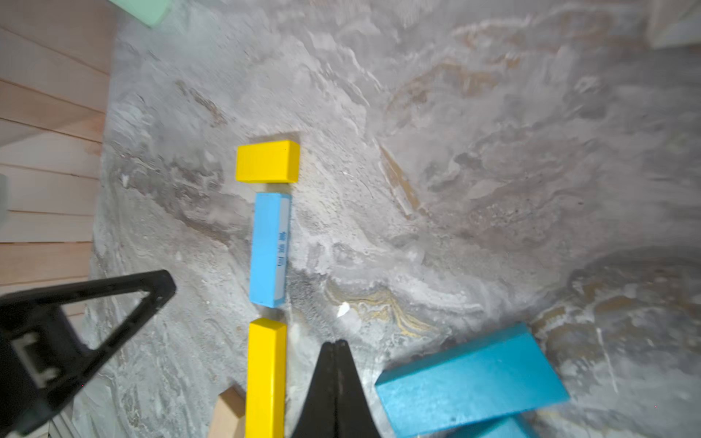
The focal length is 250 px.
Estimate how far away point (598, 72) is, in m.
0.118
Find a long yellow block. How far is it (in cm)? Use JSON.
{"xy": [266, 332], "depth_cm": 19.5}
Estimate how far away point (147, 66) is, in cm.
35.3
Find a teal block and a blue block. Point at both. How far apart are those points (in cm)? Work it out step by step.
Teal block: pixel (514, 423), depth ≈ 11.8 cm
Blue block: pixel (493, 377), depth ≈ 12.3 cm
Offset across the image ≈ 1.9 cm
Depth offset = 12.3 − 11.8 = 0.5 cm
Total distance = √(offset across the image² + depth offset²) = √(1.9² + 0.5²) = 2.0 cm
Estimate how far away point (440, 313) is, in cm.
14.8
